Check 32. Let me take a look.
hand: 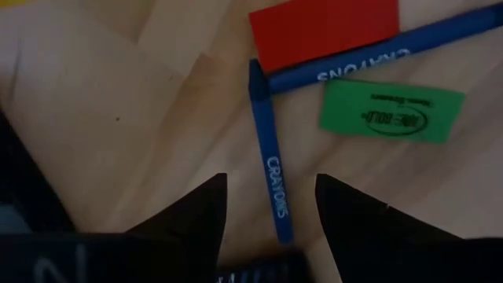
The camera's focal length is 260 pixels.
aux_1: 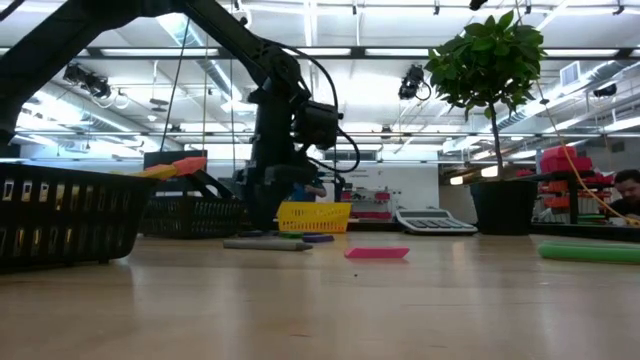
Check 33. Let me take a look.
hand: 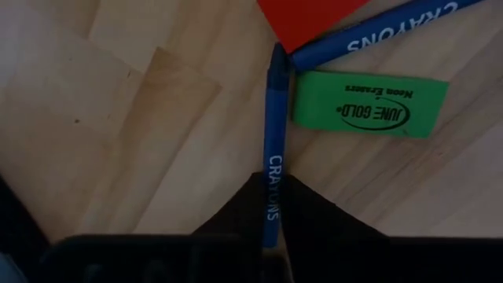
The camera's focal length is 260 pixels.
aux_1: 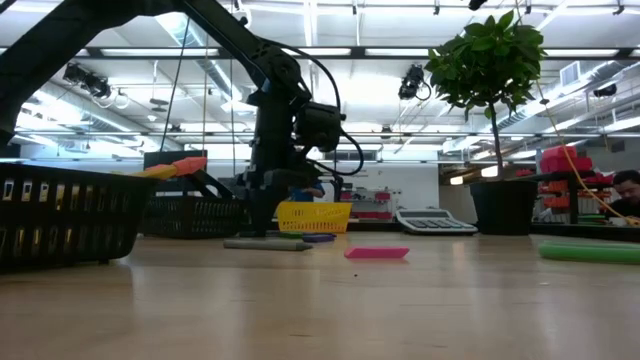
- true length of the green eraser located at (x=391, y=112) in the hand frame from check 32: 4.9 centimeters.
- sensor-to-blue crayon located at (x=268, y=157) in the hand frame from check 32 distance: 10.7 centimeters.
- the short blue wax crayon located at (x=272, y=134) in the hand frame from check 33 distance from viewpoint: 9.0 centimeters.
